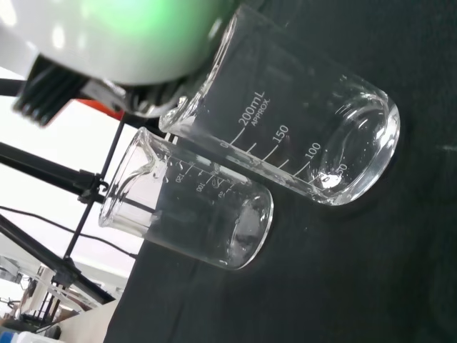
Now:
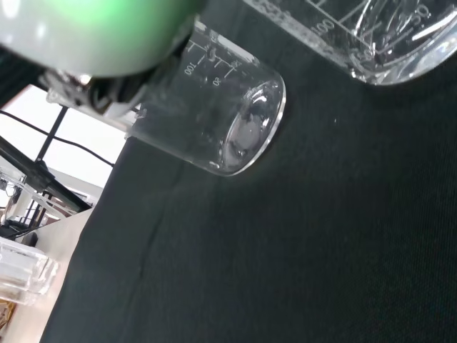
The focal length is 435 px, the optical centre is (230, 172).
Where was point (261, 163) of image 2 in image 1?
[259, 260]
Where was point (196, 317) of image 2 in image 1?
out of view
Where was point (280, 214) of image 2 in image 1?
[274, 301]
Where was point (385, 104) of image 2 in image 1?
[337, 218]
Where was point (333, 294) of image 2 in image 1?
out of view
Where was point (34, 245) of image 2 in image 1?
[58, 338]
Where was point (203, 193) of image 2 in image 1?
[216, 284]
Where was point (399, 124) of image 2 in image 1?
[345, 233]
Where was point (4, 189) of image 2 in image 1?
[19, 283]
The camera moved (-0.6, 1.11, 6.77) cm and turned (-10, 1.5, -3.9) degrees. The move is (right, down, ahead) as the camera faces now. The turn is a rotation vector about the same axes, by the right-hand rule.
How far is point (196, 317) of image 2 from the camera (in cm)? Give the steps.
Match in image 1: out of view, so can't triangulate
Depth by eye ≈ 19.8 cm
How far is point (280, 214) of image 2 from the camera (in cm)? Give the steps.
Match in image 1: (274, 301)
Lens distortion: small
Without the rotation = (274, 301) rotated by (10, -1.5, 3.9) degrees = (255, 224)
Disparity in x = 255 − 280 = -25 px
Pixels from centre = 255 − 230 = 25 px
Depth = (focal length × move right − pixels from centre × move ahead) ÷ disparity = (435 × (-0.6) − 25 × 6.77) ÷ (-25) = (-261 − 169.25) ÷ (-25) = -430.25 ÷ (-25) = 17.2 cm
